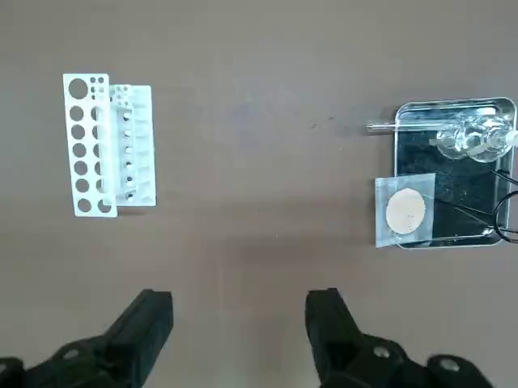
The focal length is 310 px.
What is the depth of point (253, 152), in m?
0.572
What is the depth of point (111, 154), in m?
0.488
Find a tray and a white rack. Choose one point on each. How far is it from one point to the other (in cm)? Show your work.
Tray: pixel (466, 182), depth ≈ 56.7 cm
White rack: pixel (108, 117), depth ≈ 47.8 cm
Difference across the image ≈ 61.7 cm
Depth difference = 56.7 - 47.8 = 8.9 cm
Distance = sqrt(difference across the image^2 + depth difference^2) = sqrt(61.7^2 + 8.9^2) = 62.3 cm
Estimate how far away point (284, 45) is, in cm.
53.8
